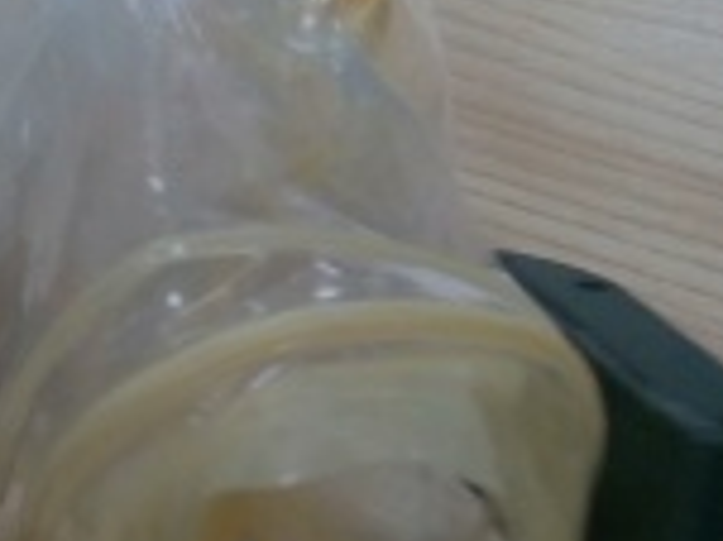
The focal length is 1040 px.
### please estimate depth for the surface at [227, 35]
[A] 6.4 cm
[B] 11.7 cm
[B] 11.7 cm

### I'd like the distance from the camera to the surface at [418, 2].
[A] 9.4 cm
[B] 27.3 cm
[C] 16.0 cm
[C] 16.0 cm

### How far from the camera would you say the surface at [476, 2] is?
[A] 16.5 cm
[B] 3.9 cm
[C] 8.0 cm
[A] 16.5 cm

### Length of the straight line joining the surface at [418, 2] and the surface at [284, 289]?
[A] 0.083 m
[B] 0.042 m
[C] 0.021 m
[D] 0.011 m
[A] 0.083 m

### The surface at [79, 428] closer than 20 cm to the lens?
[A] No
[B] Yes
[B] Yes

